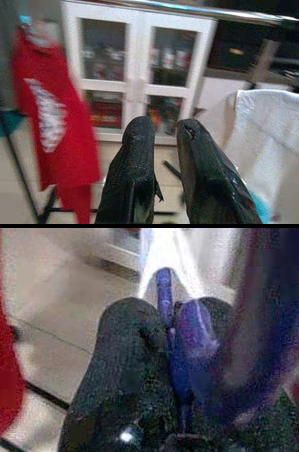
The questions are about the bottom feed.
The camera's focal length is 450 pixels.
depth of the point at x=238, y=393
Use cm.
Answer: 6.3
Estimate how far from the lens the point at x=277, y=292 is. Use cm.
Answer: 5.8
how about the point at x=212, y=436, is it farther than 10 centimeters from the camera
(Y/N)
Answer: N.
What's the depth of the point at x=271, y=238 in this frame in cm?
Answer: 5.6
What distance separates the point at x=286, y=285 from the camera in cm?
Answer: 5.7
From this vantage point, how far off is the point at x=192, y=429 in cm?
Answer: 6.9
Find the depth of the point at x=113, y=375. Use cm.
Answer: 6.9
